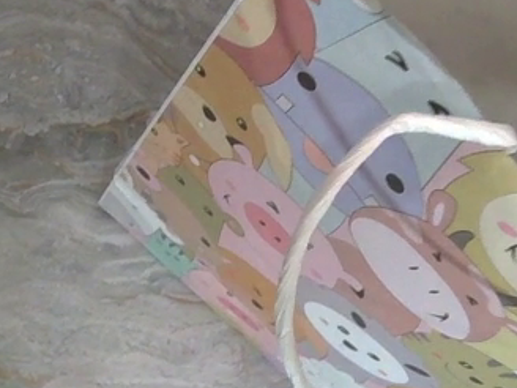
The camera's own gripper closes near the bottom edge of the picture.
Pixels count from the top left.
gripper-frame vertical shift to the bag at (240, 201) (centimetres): 6 down
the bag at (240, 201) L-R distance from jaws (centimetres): 1 to the left
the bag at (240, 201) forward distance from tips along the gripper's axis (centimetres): 14
